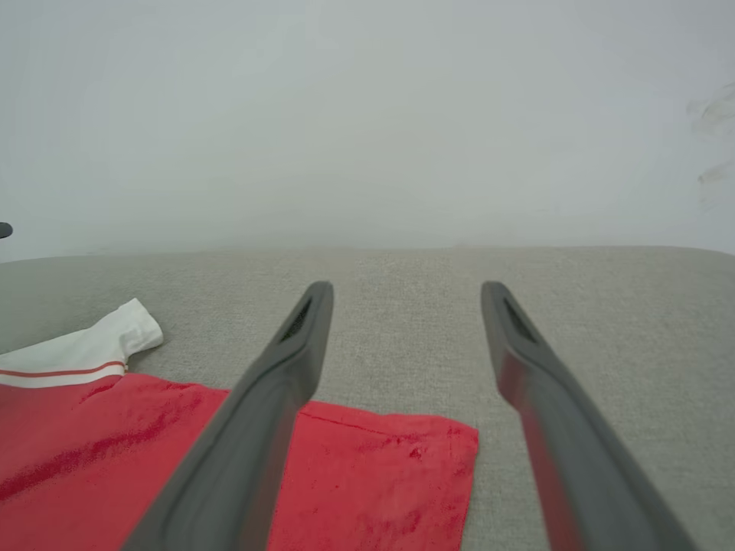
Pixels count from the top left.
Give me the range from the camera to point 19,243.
Approx. 82.6 cm.
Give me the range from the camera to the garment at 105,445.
Approx. 25.7 cm.
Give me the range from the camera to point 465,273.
Approx. 38.5 cm.
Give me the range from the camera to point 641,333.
Approx. 28.1 cm.
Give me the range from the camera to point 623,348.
Approx. 27.0 cm.
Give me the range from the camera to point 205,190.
Approx. 66.1 cm.
